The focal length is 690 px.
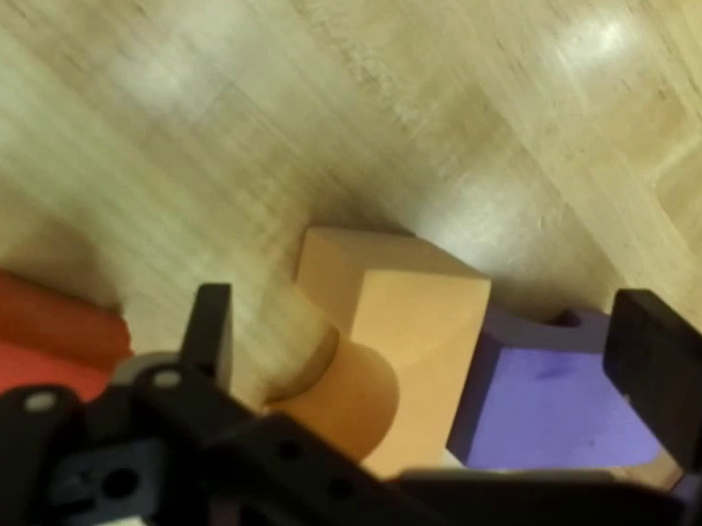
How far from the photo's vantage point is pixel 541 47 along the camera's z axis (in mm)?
206

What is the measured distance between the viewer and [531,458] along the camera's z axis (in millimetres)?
205

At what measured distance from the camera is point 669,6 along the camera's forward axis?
8.71 inches

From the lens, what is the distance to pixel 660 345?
0.145 m

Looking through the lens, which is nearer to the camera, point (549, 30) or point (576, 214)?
point (549, 30)

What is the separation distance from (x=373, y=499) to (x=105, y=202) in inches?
4.51

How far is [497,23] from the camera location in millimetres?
197

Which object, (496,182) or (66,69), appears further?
(496,182)

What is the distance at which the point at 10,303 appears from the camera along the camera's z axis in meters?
0.149

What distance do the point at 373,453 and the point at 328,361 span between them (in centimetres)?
4.0

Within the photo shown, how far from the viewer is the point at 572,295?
0.803 ft

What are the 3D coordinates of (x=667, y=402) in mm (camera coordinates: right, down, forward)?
(62, 27, 142)

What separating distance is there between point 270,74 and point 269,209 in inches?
1.42

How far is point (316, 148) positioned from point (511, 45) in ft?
0.217

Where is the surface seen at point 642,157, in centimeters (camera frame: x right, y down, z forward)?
(9.7, -3.6, 23.7)

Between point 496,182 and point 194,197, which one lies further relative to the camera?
point 496,182

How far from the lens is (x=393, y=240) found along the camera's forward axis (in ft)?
0.646

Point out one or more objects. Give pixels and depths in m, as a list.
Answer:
- notched purple block (555, 413): 0.203 m
- notched orange block (428, 349): 0.175 m
- table (277, 86): 0.176 m
